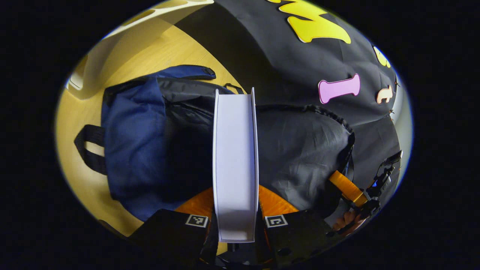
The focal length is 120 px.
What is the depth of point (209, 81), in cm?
32.4
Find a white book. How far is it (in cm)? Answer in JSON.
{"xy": [234, 161], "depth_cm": 10.2}
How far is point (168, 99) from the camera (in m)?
0.157
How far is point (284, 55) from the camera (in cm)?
31.3
